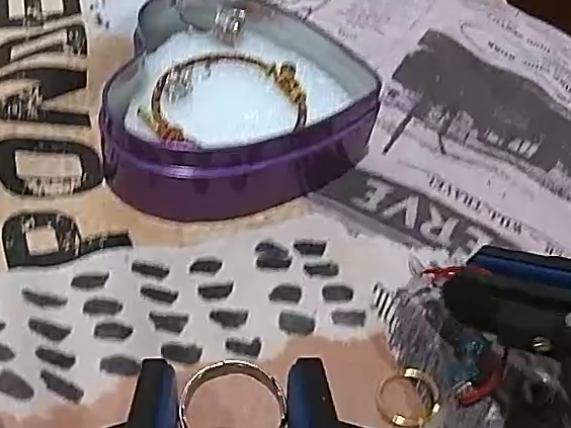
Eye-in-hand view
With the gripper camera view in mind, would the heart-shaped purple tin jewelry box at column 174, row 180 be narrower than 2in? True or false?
False.
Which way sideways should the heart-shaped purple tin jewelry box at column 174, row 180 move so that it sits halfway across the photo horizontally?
right
